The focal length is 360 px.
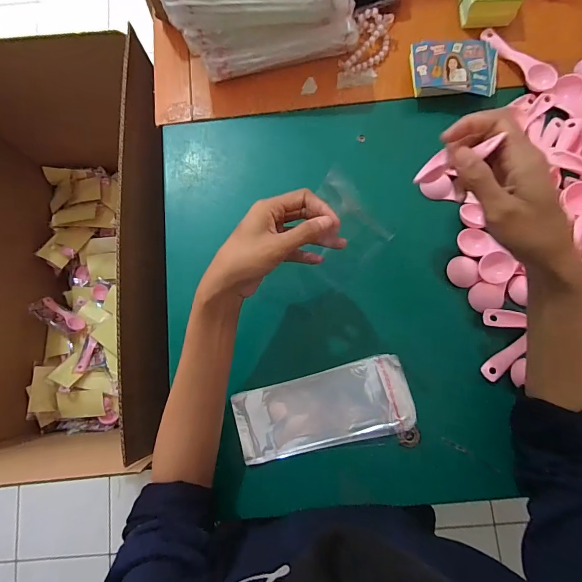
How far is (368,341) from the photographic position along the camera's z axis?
408 millimetres

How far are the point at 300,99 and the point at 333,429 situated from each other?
410 millimetres

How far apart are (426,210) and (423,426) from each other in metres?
0.26

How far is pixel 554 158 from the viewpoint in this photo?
0.42 m

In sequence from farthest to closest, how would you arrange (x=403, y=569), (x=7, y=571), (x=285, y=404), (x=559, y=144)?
(x=7, y=571) > (x=559, y=144) > (x=285, y=404) > (x=403, y=569)

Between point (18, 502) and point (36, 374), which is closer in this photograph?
point (36, 374)

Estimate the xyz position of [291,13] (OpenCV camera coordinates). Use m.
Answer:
(0.001, -0.306, 0.402)

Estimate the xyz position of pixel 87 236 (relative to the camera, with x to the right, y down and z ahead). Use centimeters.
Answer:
(-48.4, -12.8, 84.1)

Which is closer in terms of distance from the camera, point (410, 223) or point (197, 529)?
point (197, 529)

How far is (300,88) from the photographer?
47.5 cm

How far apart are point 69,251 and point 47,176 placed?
0.18 metres

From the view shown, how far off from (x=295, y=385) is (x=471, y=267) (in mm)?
239

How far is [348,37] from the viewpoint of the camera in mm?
453

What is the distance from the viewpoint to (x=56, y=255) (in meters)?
0.82

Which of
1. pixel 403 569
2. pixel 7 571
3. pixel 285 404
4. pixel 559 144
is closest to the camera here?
pixel 403 569

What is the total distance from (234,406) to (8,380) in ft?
1.88

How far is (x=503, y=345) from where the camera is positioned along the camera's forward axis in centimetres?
39.4

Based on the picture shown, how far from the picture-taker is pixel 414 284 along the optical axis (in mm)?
422

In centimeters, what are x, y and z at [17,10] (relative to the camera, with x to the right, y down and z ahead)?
(-117.9, -120.4, 153.6)

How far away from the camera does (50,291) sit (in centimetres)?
81.7

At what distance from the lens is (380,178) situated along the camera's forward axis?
466 millimetres

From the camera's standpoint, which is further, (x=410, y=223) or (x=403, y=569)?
(x=410, y=223)

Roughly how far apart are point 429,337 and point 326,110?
31.6cm
